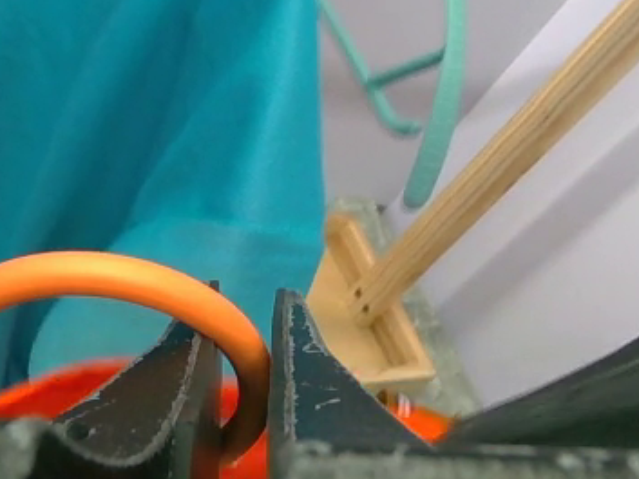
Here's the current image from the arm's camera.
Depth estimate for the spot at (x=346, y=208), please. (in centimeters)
102.2
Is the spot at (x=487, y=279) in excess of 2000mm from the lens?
No
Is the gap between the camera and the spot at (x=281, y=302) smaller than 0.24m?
Yes
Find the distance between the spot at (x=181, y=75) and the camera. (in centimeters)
29.6
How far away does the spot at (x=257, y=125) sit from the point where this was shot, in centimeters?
25.4
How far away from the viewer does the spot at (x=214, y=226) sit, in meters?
0.259
